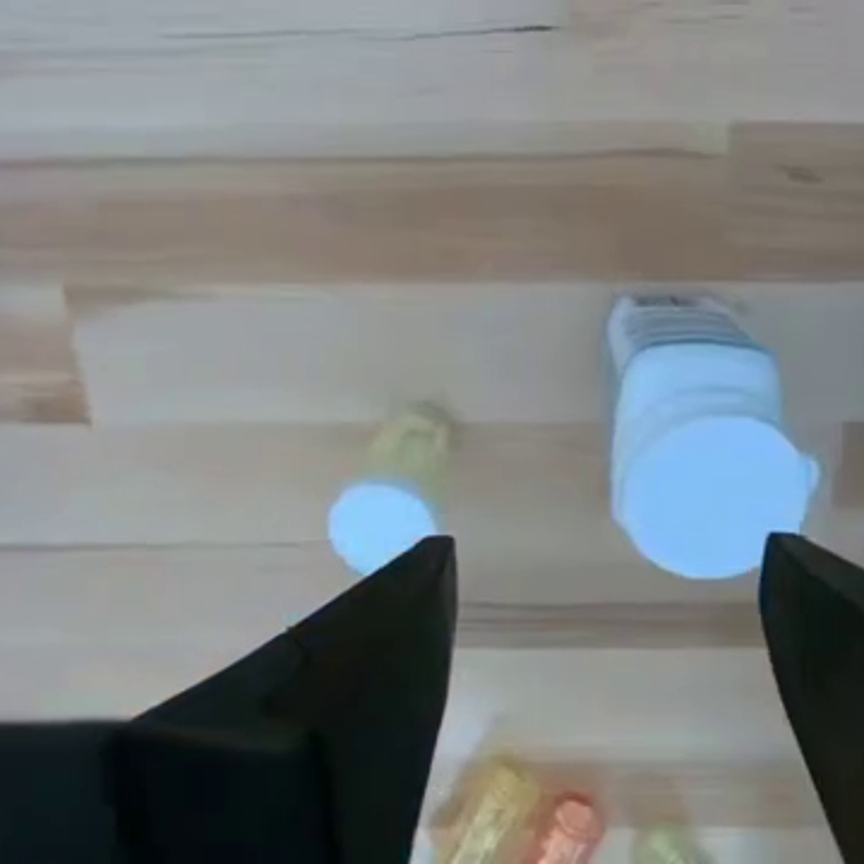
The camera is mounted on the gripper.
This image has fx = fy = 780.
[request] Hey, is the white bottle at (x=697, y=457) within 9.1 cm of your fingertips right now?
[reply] yes
